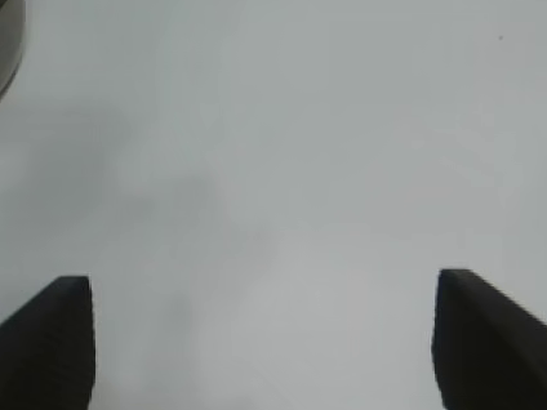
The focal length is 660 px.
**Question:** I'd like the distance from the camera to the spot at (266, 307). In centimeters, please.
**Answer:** ~35.1 centimeters

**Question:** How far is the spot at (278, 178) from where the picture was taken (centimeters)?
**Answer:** ~40.2 centimeters

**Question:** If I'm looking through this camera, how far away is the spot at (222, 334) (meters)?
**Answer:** ~0.340 meters

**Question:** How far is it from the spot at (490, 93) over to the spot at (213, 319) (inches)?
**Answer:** ~9.8 inches

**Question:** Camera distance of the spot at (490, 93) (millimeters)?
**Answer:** ~454 millimeters

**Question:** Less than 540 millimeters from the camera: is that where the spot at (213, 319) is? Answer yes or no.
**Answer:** Yes

